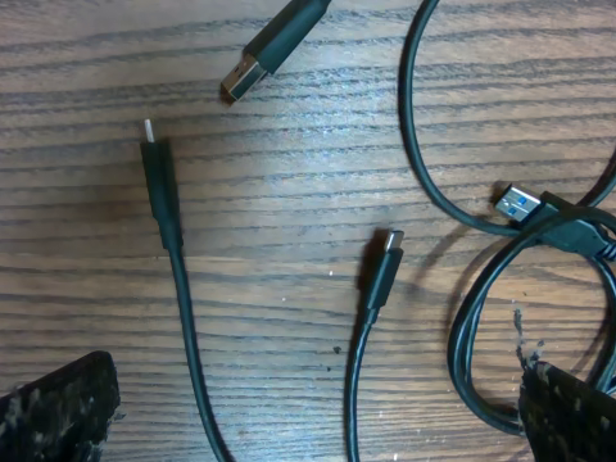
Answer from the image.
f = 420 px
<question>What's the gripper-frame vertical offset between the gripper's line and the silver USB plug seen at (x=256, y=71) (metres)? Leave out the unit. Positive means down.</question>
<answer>-0.060</answer>
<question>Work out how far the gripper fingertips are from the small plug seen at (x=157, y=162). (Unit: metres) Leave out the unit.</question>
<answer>0.083</answer>
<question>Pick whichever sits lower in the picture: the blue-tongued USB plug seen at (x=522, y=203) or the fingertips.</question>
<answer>The fingertips.</answer>
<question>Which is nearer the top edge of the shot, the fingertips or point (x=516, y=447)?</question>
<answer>The fingertips.</answer>
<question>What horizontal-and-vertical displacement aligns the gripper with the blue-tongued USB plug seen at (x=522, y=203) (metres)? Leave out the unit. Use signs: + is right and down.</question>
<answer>(+0.074, -0.014)</answer>
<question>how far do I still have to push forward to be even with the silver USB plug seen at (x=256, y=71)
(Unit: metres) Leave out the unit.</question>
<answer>0.065</answer>
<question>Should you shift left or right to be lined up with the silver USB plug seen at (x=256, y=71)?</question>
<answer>left</answer>
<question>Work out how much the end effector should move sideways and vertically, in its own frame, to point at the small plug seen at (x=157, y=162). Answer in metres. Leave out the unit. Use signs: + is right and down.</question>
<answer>(-0.051, -0.035)</answer>
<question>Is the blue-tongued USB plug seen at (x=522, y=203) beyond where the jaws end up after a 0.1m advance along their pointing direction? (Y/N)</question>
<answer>N.</answer>
